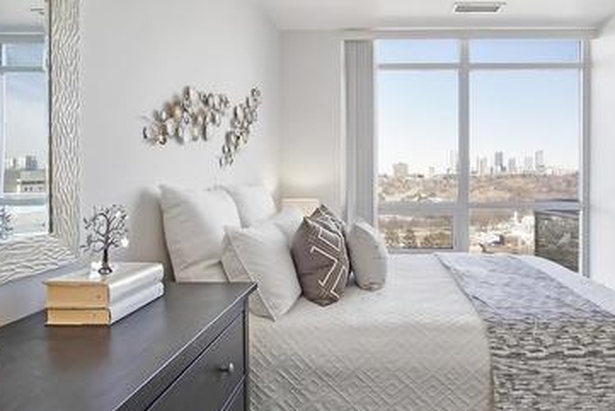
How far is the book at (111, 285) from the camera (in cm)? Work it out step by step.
Endpoints: (45, 300), (163, 274)
Actual span ≈ 28.5 cm
Apparent span = sqrt((163 - 45)^2 + (300 - 274)^2) = 121 px
Focal length ≈ 450 px
Depth = focal length * actual span / apparent span = 450 * 28.5 / 121 = 106.0 cm
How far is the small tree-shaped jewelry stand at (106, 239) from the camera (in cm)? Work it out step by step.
Endpoints: (105, 206), (105, 275)
Actual span ≈ 20.3 cm
Apparent span = 275 - 206 = 69 px
Depth = focal length * actual span / apparent span = 450 * 20.3 / 69 = 132.4 cm
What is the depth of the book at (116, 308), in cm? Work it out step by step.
Endpoints: (46, 323), (162, 295)
Actual span ≈ 28.1 cm
Apparent span = sqrt((162 - 46)^2 + (323 - 295)^2) = 119 px
Depth = focal length * actual span / apparent span = 450 * 28.1 / 119 = 106.3 cm
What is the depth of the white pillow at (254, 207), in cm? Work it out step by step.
Endpoints: (236, 184), (255, 224)
Actual span ≈ 25.0 cm
Apparent span = sqrt((255 - 236)^2 + (224 - 184)^2) = 44 px
Depth = focal length * actual span / apparent span = 450 * 25.0 / 44 = 255.7 cm
